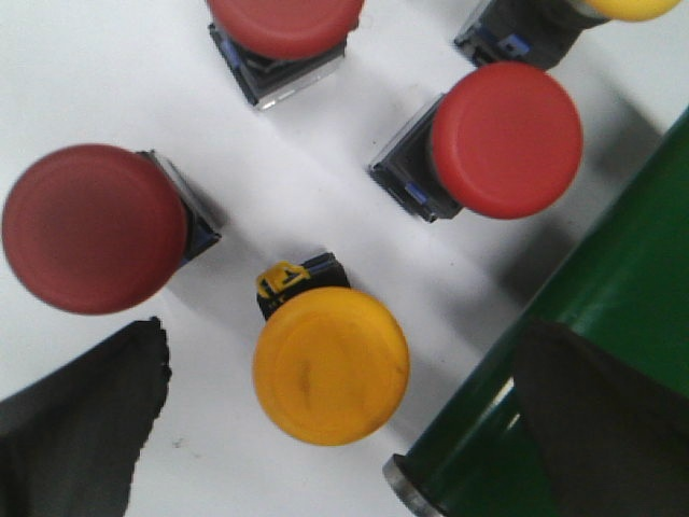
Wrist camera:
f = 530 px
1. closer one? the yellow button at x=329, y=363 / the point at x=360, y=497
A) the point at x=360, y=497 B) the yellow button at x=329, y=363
B) the yellow button at x=329, y=363
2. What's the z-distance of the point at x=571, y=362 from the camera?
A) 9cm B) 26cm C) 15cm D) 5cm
A) 9cm
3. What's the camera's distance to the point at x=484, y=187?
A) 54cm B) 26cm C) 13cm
C) 13cm
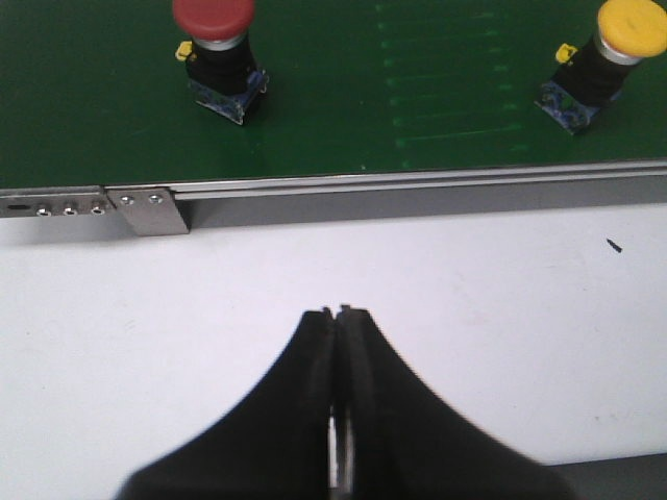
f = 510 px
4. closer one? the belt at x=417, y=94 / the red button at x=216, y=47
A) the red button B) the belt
A) the red button
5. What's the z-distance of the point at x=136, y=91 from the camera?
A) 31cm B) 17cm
A) 31cm
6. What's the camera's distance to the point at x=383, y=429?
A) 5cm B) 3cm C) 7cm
C) 7cm
